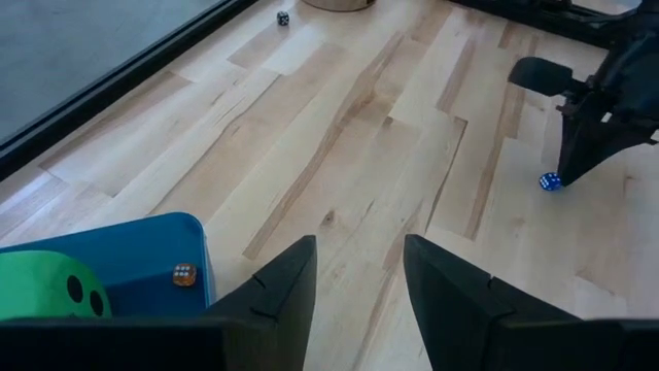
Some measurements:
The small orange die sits 7.7 inches from the gripper's fingertips.
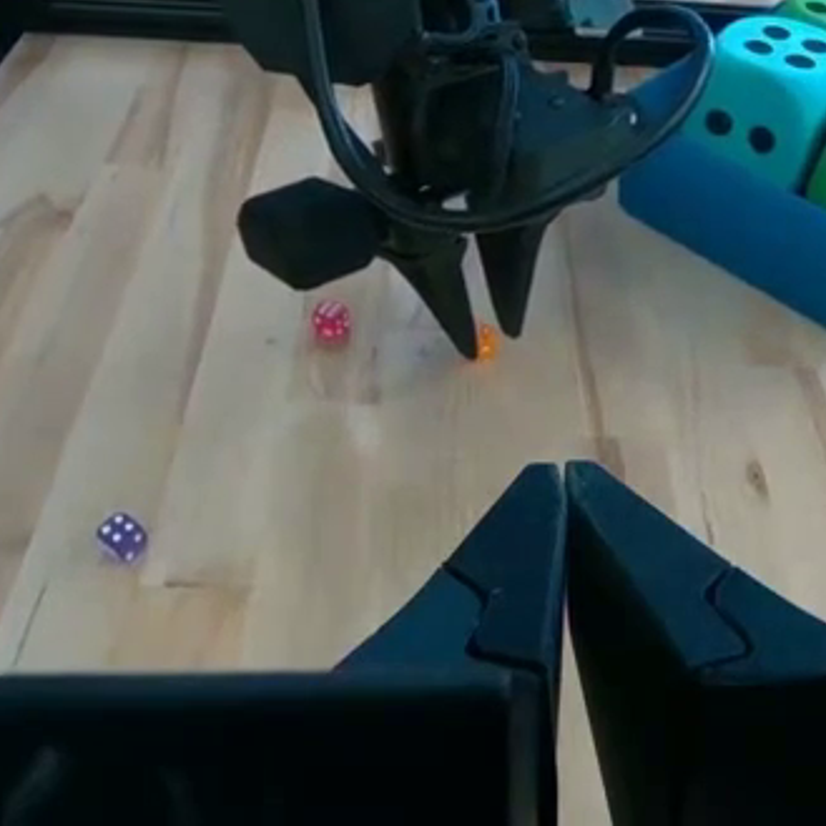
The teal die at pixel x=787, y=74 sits 16.1 inches from the gripper's fingertips.
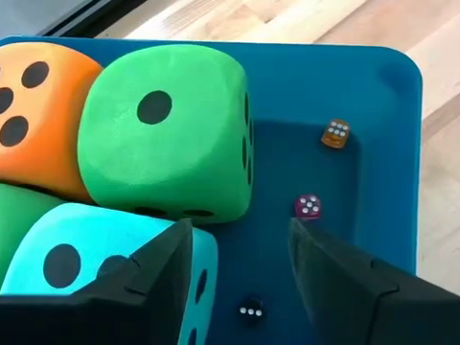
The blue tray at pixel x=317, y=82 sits 4.2 inches from the gripper's fingertips.
